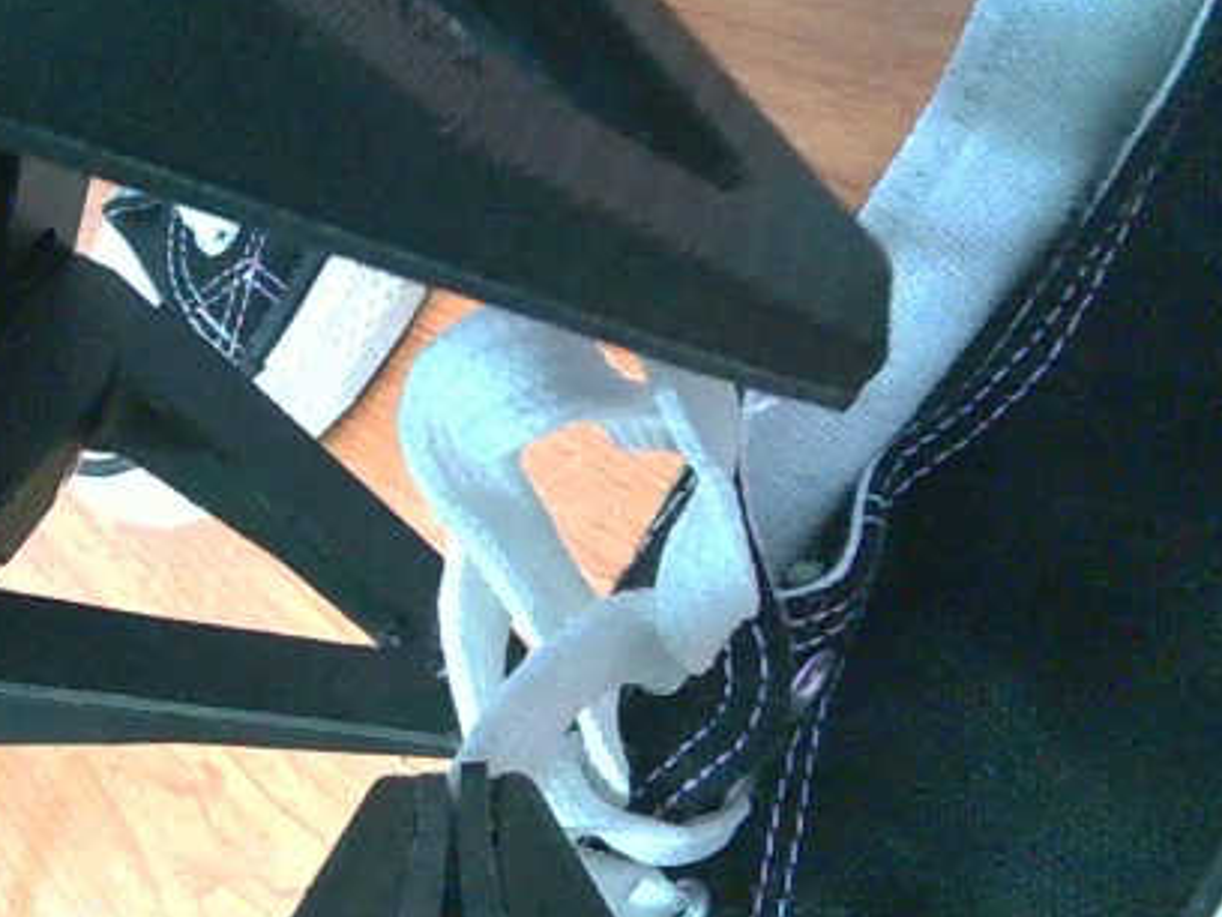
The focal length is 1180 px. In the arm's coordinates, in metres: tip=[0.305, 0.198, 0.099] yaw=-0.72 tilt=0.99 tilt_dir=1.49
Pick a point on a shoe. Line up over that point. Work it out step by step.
Shoe: pixel (980, 675)
Where the gripper would land: (703, 821)
Gap right in the picture ≈ 0.022 m
Gap up in the picture ≈ 0.016 m
Picture right, in the arm's axes = (cos(yaw), sin(yaw)) = (cos(-0.72), sin(-0.72)) = (0.752, -0.659)
Picture up, in the arm's axes = (-sin(yaw), cos(yaw)) = (0.659, 0.752)
Move = gap right × picture right + gap up × picture up = 0.022 × (0.752, -0.659) + 0.016 × (0.659, 0.752) = (0.027, -0.002) m
Goal = tip + move = (0.305, 0.198) + (0.027, -0.002) = (0.332, 0.196) m
Length of the move = √(0.027² + (-0.002)²) = 0.027 m
Lined up to begin with (within 0.02 m)? 0.027 ≥ 0.02, so no
